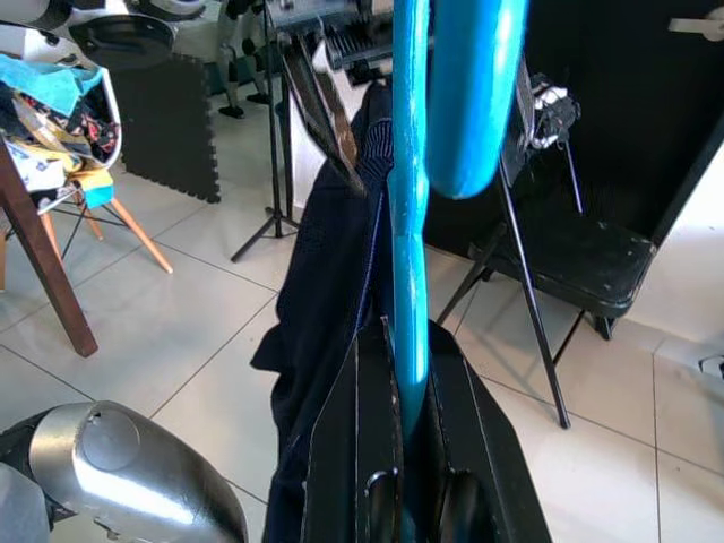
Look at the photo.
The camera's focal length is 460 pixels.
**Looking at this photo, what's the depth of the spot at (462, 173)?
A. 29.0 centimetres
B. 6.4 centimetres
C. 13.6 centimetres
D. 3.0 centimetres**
B.

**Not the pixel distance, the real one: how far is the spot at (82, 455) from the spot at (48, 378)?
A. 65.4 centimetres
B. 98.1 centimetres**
B.

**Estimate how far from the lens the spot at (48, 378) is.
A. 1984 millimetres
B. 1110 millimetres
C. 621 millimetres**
B.

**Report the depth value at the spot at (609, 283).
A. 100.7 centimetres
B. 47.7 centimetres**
A.

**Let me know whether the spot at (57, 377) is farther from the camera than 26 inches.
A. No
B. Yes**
B.

